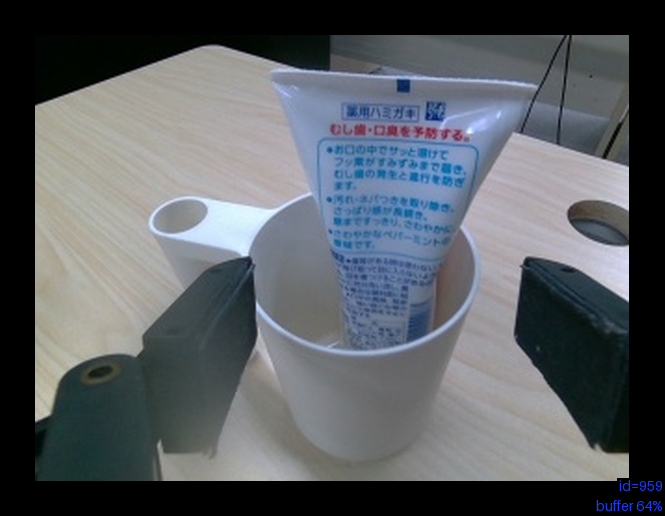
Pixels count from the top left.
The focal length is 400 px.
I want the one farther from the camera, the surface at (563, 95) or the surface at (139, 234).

surface at (563, 95)

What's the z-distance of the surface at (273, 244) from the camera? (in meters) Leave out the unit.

0.149

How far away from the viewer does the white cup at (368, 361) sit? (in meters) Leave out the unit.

0.108

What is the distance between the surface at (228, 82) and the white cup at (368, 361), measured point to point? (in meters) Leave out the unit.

0.462

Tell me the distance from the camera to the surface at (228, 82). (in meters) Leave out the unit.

0.483

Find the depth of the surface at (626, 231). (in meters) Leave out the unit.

0.285

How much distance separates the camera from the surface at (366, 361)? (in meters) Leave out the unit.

0.108

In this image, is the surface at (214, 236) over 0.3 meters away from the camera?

no

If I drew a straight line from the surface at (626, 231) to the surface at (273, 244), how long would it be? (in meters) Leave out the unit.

0.275

